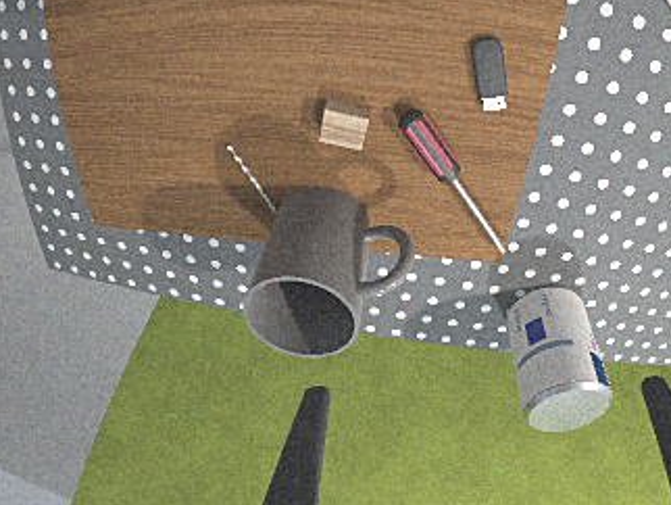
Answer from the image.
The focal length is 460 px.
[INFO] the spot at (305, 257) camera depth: 28.3 centimeters
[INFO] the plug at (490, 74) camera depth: 26.2 centimeters
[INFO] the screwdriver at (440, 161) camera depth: 29.6 centimeters
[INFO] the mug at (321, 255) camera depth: 28.7 centimeters
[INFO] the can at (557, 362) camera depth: 31.4 centimeters
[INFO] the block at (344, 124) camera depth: 29.1 centimeters
